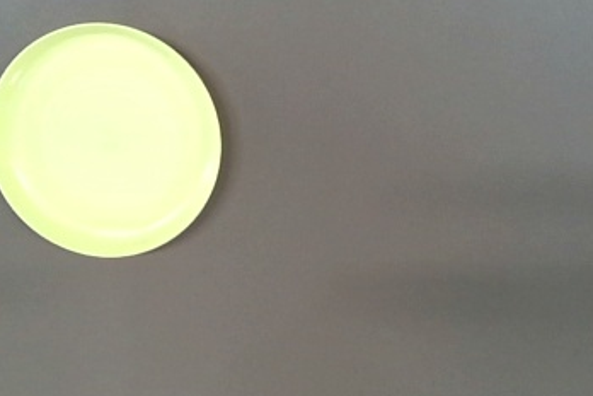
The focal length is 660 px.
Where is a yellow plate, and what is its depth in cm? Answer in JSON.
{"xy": [101, 120], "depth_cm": 52.5}
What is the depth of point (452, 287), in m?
0.550
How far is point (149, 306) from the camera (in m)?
0.565
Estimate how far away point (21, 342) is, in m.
0.577
